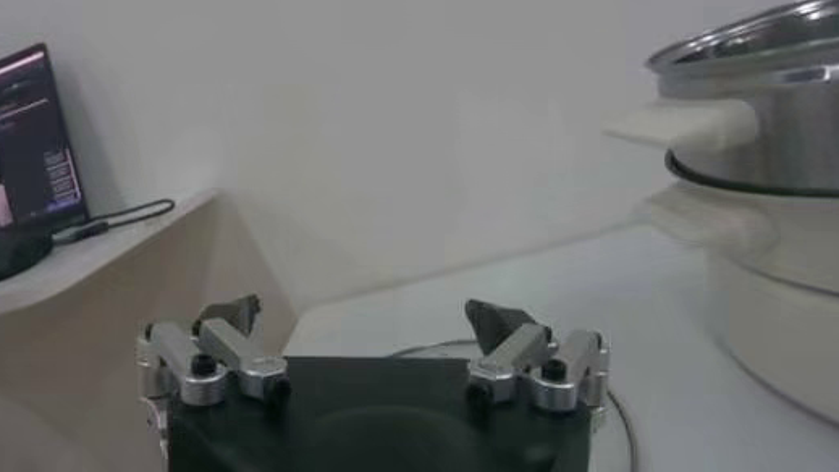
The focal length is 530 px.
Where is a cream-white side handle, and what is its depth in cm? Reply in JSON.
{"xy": [708, 125], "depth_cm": 27.4}
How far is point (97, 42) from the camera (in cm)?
72.4
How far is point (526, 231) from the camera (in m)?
0.672
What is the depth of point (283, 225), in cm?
72.7
